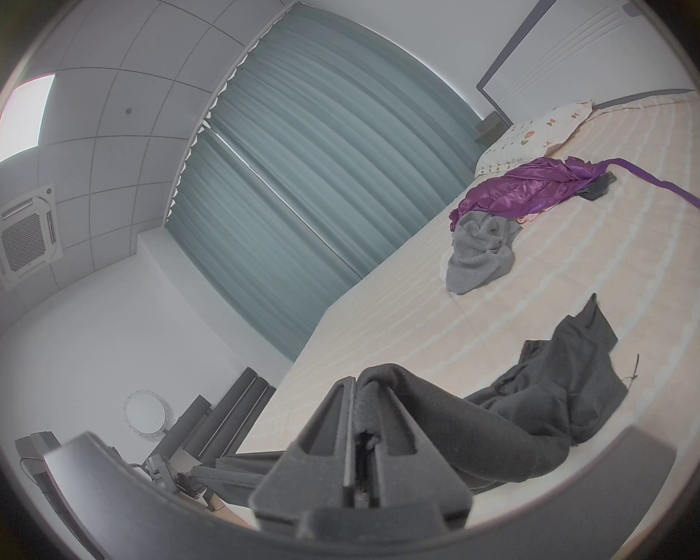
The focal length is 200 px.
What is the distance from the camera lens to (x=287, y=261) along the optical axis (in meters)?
1.954

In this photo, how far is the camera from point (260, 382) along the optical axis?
211.8 cm

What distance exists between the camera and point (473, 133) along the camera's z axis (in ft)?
3.783

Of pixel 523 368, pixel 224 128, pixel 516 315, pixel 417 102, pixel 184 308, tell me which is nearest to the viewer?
pixel 523 368

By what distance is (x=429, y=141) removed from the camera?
1.267m

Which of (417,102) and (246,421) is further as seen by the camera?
(246,421)

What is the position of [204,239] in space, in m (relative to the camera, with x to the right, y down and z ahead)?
(-1.843, -0.509, 2.128)

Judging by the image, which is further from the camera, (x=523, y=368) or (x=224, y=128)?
(x=224, y=128)

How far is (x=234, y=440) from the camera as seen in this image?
1.459m

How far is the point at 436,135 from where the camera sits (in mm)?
1237

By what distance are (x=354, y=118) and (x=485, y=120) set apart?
3.328 ft

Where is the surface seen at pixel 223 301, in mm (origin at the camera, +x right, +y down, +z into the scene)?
(-1723, 288, 2395)

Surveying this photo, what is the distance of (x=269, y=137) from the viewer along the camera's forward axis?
1501 millimetres

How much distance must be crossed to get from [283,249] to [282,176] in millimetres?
701

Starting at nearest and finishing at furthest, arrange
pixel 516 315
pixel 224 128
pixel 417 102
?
pixel 516 315 → pixel 417 102 → pixel 224 128

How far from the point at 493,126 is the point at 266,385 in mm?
3344

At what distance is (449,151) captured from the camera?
4.139 feet

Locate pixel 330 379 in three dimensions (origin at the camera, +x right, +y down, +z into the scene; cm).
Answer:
(-6.2, 31.9, 58.8)

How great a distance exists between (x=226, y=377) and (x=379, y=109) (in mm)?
3220

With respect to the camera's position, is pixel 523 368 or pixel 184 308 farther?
pixel 184 308

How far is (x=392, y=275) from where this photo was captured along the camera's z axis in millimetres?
971

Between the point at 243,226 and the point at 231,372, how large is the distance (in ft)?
5.910

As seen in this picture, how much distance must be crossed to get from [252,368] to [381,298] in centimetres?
215.7
